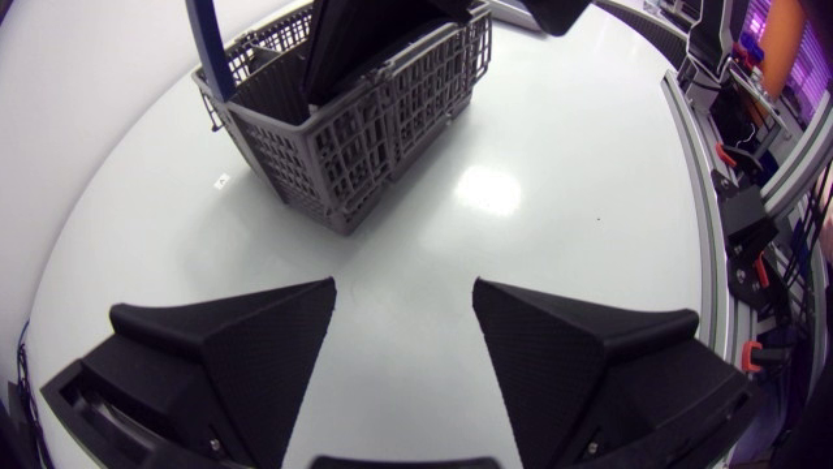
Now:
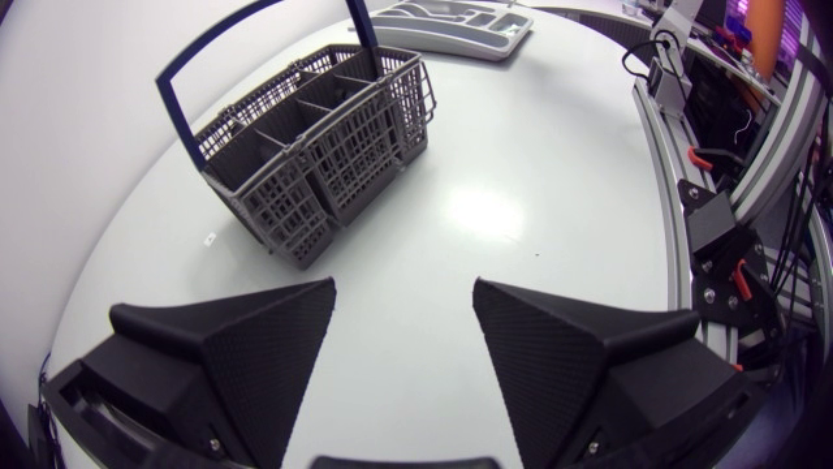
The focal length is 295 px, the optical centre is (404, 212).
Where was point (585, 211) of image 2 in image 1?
[632, 187]
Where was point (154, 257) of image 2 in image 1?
[152, 211]
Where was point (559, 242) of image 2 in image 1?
[613, 213]
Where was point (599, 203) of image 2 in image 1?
[642, 181]
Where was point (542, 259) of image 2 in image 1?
[601, 228]
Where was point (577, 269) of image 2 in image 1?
[630, 240]
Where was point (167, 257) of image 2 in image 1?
[169, 211]
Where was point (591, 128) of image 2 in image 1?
[628, 110]
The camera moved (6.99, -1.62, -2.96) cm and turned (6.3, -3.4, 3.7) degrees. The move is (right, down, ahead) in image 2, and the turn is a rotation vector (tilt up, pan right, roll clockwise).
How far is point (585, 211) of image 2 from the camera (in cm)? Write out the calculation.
Match in image 1: (632, 187)
Lens distortion: too large to triangulate
Depth by eye ≈ 26.3 cm
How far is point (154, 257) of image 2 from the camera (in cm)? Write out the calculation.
Match in image 1: (152, 211)
Lens distortion: too large to triangulate
Depth by eye ≈ 30.9 cm
